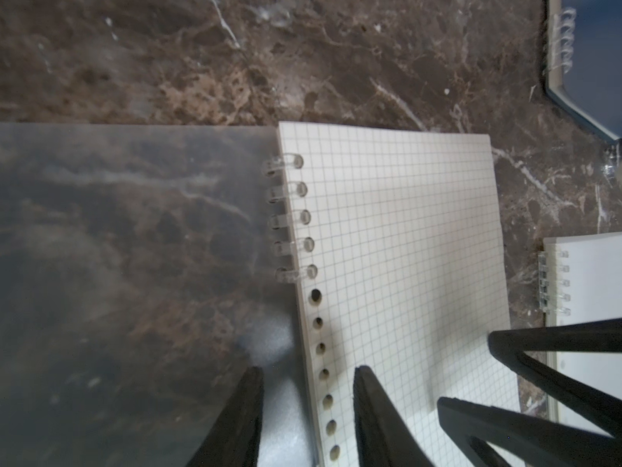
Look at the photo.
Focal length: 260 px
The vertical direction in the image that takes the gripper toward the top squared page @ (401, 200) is up.
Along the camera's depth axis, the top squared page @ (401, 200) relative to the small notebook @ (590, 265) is closer.
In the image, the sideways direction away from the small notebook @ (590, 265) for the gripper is left.
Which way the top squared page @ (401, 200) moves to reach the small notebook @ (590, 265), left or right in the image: right.
